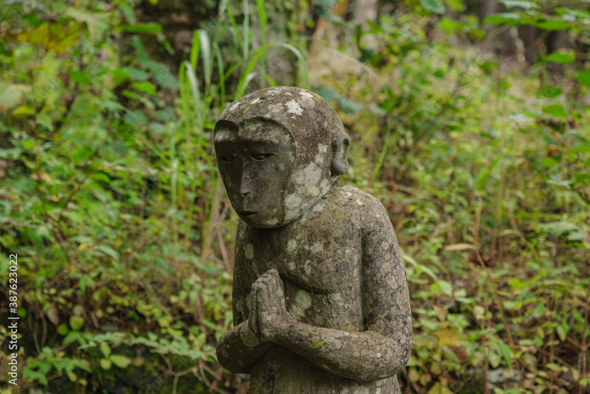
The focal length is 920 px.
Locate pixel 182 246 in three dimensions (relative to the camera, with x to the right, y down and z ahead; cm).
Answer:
(-87, 38, 712)

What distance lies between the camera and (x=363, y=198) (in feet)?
11.5

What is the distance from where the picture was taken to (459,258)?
7922 mm

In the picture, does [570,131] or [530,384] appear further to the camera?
[570,131]

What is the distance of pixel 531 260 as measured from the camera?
26.6 ft

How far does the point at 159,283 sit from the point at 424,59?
17.6 ft

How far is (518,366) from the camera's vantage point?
6145mm

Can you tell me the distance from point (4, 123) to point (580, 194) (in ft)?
15.6

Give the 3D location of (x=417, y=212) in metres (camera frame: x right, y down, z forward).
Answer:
(1.01, 0.13, 7.58)

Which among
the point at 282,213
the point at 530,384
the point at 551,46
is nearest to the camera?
the point at 282,213

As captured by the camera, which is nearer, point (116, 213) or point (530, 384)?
point (530, 384)

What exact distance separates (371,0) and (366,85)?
639cm

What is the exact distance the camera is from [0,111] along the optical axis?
753 centimetres

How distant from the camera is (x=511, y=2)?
6.24 m

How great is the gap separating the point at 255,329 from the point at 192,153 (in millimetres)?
3832

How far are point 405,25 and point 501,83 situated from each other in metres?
2.35

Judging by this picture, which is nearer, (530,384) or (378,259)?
(378,259)

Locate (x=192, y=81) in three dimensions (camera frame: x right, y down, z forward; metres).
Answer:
(-0.65, -0.73, 5.82)

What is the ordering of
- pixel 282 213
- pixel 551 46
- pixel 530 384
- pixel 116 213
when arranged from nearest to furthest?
pixel 282 213
pixel 530 384
pixel 116 213
pixel 551 46

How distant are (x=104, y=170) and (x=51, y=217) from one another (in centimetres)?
62

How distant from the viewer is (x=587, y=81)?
5.47m

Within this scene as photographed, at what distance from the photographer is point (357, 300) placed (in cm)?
339

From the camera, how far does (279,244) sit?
3439 mm
